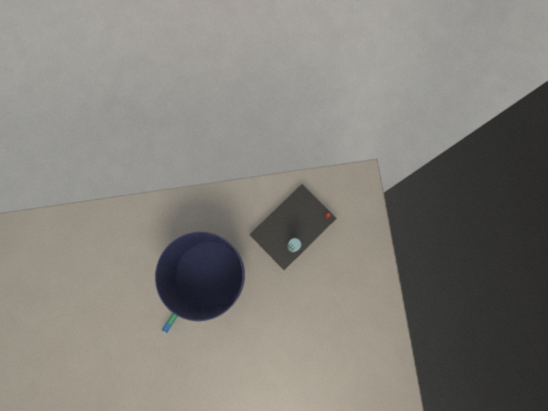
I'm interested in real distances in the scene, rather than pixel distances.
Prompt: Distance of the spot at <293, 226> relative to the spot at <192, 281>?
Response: about 7.2 inches

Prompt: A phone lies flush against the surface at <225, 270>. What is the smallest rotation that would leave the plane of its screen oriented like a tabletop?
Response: about 0 degrees

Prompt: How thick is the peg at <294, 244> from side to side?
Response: about 0.7 inches

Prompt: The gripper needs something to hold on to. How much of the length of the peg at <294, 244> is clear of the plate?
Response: about 2.0 inches

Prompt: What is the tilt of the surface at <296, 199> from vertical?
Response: about 90 degrees

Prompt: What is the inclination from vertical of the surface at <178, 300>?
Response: about 6 degrees

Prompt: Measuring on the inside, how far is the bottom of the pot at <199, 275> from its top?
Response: about 4.0 inches

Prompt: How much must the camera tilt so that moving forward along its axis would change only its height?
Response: about 8 degrees

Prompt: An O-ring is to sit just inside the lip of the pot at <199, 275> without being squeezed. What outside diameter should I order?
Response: about 4.7 inches

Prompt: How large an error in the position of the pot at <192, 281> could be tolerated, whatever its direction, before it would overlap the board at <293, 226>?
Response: about 1.4 inches

